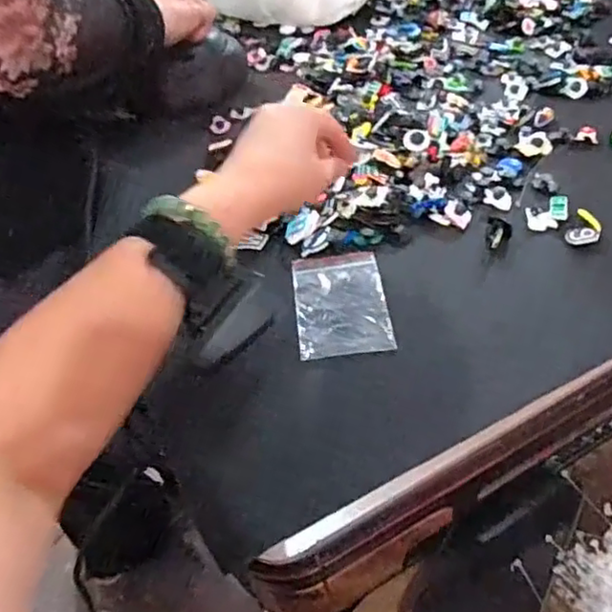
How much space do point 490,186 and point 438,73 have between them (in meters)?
0.227

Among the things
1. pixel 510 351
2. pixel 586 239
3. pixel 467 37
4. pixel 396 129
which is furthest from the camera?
pixel 467 37

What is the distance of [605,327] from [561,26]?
495mm

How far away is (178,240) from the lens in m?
0.381

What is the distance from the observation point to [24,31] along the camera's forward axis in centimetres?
39.8

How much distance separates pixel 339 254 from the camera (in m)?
0.538

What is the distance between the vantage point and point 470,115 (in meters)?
0.647

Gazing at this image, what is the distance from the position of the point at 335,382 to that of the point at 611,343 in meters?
0.203

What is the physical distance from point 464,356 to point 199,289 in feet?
0.649

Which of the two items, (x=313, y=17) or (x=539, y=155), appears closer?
(x=539, y=155)

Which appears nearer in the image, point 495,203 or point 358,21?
point 495,203

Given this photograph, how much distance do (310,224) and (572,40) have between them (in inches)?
17.55

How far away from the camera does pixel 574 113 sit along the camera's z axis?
635 millimetres

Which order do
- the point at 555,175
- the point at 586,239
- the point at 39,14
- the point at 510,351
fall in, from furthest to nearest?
the point at 555,175 > the point at 586,239 > the point at 510,351 > the point at 39,14

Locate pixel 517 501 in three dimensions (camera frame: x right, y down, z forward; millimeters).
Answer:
(174, 160, 504)

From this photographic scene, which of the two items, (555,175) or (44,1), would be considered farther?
(555,175)

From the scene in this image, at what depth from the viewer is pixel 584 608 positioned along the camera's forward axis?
404 mm

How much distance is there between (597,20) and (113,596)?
118.9 cm

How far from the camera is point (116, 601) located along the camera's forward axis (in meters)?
1.139

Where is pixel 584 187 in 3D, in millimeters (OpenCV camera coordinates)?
(250, -106, 548)

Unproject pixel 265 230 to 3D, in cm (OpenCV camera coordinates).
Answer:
(-3.5, -6.7, 56.0)

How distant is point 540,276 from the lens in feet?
1.614

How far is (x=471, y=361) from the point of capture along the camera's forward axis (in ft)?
1.474
